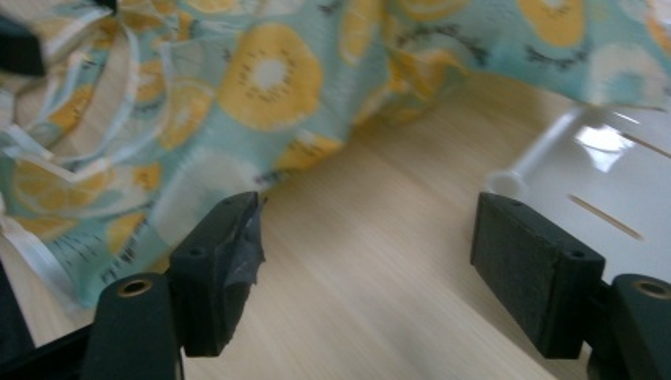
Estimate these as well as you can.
In the actual world, the cloth at <271, 72> is how far from the point at <404, 238>, in m?
0.10
In the actual world, the point at <98, 119> is how far from the point at <505, 339>, in m?
0.27
In the actual world, the point at <102, 357> is how far from the point at <89, 243>, in m?
0.15
In the actual world, the point at <138, 154> is how far from the point at <382, 97>, in m?
0.14
Check whether the distance from the camera to the point at <505, 339> exceeds 0.094 meters. Yes or no?
yes
How much distance separates the camera from the cloth at <271, 72>, in m?
0.15
Does the gap between the lens and the point at <138, 154> exceed 0.09 meters? Yes or no?
yes
